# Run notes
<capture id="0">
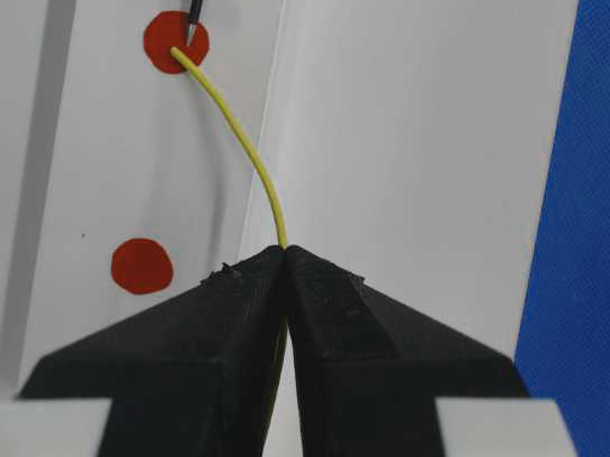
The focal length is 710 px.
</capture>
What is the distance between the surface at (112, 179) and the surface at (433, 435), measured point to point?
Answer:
~0.143 m
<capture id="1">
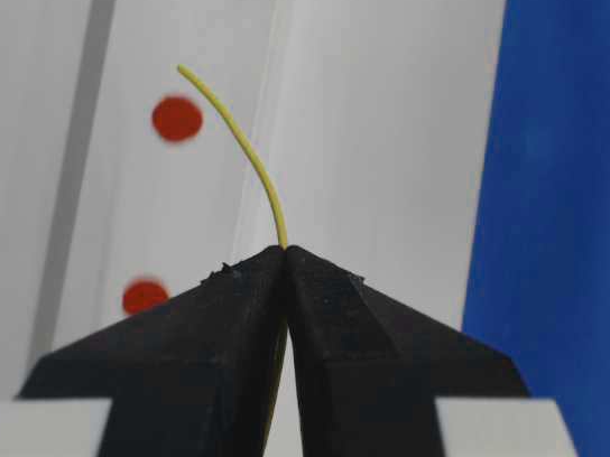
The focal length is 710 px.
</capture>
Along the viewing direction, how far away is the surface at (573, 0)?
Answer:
~0.280 m
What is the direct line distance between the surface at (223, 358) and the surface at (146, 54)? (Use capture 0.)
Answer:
~0.131 m
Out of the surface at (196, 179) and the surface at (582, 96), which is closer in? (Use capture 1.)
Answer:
the surface at (196, 179)
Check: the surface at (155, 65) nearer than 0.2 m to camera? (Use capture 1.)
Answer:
nope
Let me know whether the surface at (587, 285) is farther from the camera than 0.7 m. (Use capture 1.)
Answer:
nope
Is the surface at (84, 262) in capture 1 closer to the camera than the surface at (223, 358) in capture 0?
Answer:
nope
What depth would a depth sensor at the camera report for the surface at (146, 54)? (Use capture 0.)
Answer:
~0.187 m
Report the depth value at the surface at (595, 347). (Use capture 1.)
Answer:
~0.271 m
